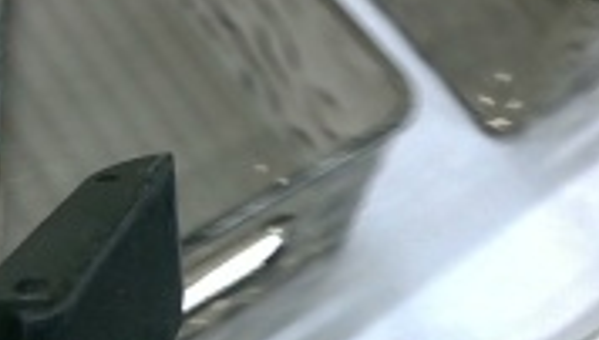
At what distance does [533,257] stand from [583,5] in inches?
3.34

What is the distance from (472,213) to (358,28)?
0.298 feet

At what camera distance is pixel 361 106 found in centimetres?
18.3

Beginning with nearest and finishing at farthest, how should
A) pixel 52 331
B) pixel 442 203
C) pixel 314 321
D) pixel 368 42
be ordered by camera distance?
pixel 52 331
pixel 368 42
pixel 314 321
pixel 442 203

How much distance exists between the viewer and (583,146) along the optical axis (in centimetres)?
25.3

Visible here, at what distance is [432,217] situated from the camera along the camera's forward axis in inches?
9.22

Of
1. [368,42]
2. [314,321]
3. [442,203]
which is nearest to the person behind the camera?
[368,42]

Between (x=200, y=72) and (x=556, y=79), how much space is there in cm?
11.6

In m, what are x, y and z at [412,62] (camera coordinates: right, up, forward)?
(0.041, 0.039, 0.262)

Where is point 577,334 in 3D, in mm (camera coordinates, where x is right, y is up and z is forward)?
(86, -51, 220)

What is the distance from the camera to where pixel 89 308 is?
71 mm

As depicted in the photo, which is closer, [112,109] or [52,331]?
[52,331]

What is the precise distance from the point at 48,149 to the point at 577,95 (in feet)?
0.594

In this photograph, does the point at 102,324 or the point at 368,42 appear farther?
the point at 368,42

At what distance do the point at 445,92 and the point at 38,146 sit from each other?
136 mm

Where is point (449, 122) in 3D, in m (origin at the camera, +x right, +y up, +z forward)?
(0.053, 0.017, 0.252)

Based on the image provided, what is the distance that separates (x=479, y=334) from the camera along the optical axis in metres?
0.217

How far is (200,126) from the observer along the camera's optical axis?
23.8 centimetres

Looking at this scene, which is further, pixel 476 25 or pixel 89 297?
pixel 476 25

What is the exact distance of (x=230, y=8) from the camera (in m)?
0.225

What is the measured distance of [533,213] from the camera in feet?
0.782

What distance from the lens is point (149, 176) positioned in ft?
0.305

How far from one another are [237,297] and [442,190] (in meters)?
0.082
